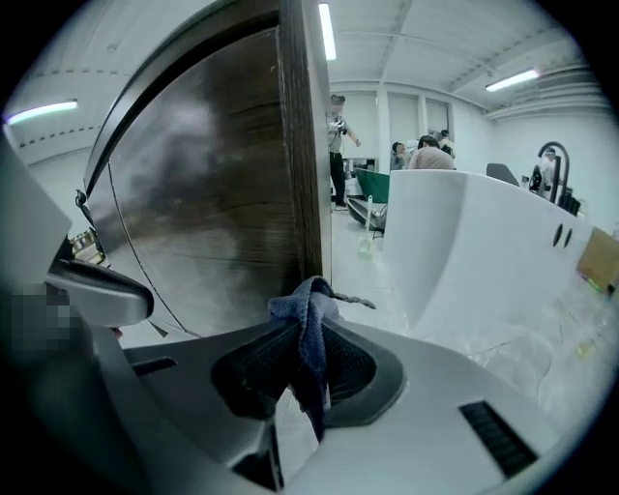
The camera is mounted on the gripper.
the spot at (376, 138) camera distance	2.7 m.
Distance (the spot at (376, 138), the spot at (373, 160))	0.5 m.
the spot at (380, 156) distance from lens	2.7 m.
camera depth of the spot at (407, 139)	2.5 m.
